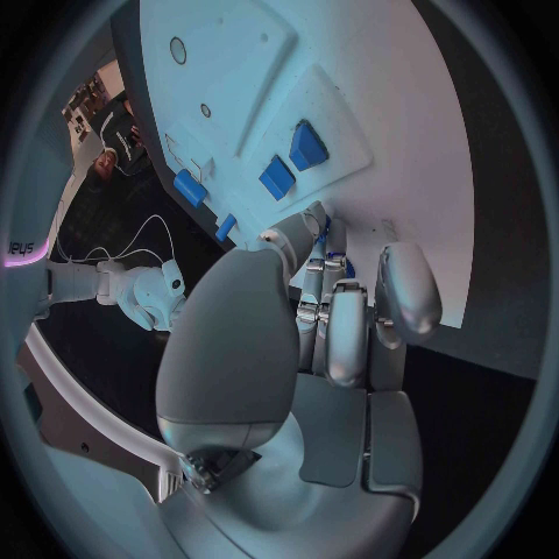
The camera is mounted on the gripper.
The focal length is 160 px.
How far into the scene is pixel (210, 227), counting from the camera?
49.6 centimetres.
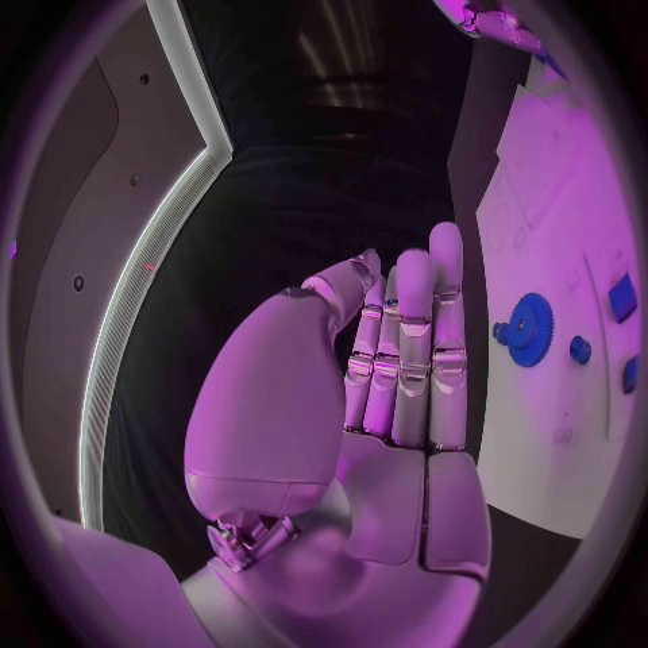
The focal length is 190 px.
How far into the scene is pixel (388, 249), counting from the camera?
69.0 centimetres.
